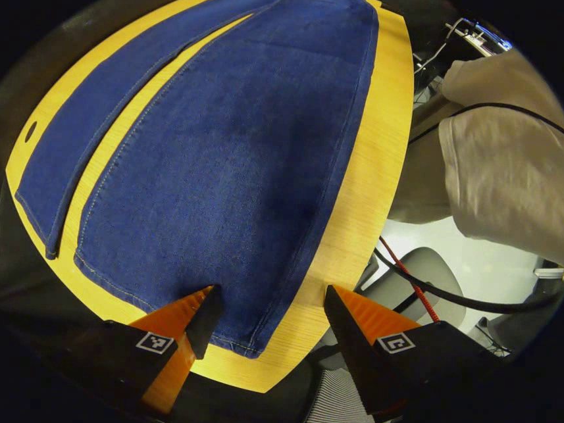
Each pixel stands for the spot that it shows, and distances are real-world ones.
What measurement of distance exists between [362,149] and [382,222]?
68 mm

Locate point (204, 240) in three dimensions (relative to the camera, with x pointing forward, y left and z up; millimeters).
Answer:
(143, 56, -24)

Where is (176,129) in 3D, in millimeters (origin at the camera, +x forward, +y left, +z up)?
(154, 91, 81)

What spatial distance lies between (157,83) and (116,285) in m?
0.24

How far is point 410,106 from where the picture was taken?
167 millimetres

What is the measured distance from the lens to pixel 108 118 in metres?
0.15

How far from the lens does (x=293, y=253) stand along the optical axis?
0.475 ft

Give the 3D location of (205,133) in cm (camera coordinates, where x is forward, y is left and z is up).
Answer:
(15.4, 6.3, 7.2)

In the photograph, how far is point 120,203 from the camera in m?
0.14

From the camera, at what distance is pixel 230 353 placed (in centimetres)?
13.8

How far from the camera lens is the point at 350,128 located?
6.20 inches

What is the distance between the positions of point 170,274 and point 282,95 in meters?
0.19

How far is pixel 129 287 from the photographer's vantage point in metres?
0.13

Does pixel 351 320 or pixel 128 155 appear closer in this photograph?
pixel 351 320

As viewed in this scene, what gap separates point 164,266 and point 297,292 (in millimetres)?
102

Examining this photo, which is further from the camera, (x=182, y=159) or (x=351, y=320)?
(x=182, y=159)

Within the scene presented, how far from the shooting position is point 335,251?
0.489 ft

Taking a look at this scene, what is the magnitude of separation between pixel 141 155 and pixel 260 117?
0.367ft

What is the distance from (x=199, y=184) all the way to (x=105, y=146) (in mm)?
134

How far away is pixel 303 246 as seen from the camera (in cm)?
14.6
